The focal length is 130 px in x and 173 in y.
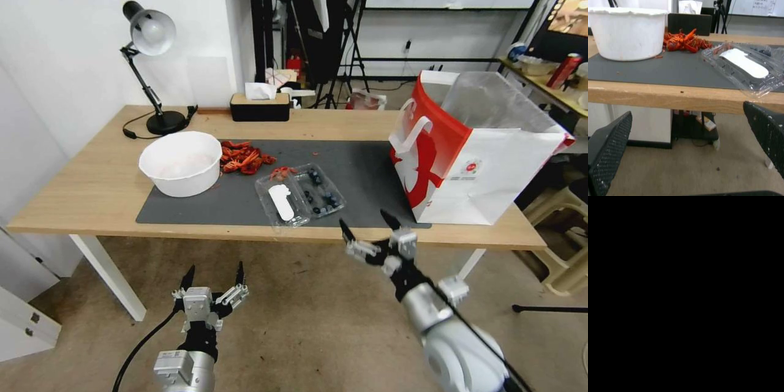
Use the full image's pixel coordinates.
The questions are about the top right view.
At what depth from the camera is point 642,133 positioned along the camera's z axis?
3.682 ft

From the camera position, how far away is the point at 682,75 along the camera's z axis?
0.296 m

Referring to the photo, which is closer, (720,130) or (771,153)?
(771,153)

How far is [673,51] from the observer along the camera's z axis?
1.422 ft

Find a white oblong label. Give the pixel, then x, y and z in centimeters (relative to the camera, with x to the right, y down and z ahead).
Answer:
(744,64), at (12.3, -5.3, 29.3)

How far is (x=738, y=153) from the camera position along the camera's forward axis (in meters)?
1.220

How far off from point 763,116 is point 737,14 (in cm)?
283.2

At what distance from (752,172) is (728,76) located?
1027 millimetres

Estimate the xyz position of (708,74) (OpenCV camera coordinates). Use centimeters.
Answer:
(4.9, -3.9, 30.7)

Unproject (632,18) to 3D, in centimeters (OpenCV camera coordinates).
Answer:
(-11.9, -13.4, 29.0)

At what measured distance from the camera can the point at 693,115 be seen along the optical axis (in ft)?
4.562

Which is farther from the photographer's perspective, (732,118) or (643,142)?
(732,118)

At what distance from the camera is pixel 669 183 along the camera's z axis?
0.959m

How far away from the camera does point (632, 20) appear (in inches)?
11.52

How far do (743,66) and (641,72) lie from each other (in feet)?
0.722

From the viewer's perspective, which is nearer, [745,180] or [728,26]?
[745,180]

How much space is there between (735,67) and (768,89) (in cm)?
7.2

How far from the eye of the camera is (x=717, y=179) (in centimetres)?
101.4
